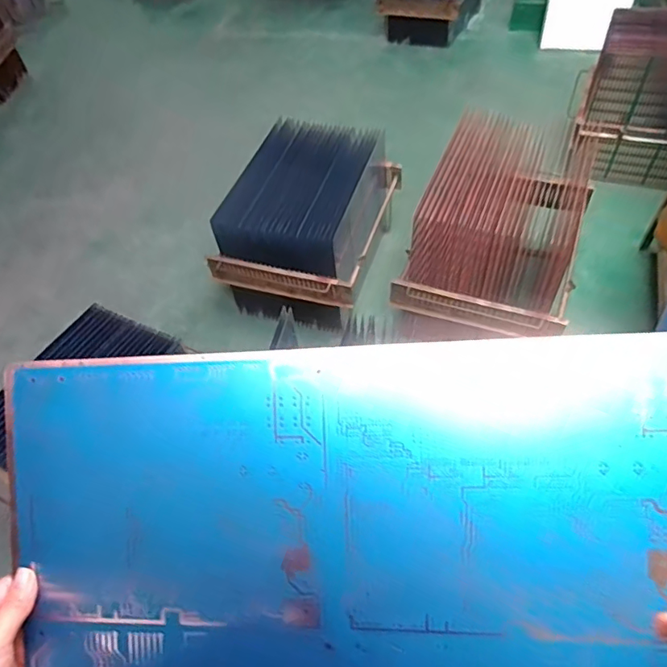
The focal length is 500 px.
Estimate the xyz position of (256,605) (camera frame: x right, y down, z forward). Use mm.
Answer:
(-58, 204, 354)

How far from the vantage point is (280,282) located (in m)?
1.26

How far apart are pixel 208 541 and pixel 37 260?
1.61 metres

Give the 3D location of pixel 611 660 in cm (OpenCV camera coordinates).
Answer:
(18.8, 22.2, 32.0)

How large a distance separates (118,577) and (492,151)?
3.724ft

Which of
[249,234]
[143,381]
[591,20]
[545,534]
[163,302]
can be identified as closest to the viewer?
[545,534]

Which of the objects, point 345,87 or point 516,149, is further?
point 345,87

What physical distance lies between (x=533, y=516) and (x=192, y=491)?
0.25m

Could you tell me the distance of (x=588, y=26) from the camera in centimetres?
223.0

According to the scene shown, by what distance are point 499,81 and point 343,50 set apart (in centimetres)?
73.1

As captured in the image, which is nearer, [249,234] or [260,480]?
[260,480]

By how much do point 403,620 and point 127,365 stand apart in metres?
0.28

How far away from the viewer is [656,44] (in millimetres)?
1436

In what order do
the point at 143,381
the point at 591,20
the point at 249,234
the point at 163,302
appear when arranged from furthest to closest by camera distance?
1. the point at 591,20
2. the point at 163,302
3. the point at 249,234
4. the point at 143,381

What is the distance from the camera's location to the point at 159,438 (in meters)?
0.38

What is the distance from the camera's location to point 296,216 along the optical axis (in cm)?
120.0

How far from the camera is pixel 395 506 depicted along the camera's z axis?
1.133ft

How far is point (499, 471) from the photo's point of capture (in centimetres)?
33.7

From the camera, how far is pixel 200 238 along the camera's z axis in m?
1.74

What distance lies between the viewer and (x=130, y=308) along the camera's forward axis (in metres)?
1.46

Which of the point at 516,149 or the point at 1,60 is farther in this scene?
the point at 1,60

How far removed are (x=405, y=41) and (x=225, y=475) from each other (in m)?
2.48

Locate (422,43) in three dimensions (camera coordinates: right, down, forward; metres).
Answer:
(0.394, -1.280, 2.344)
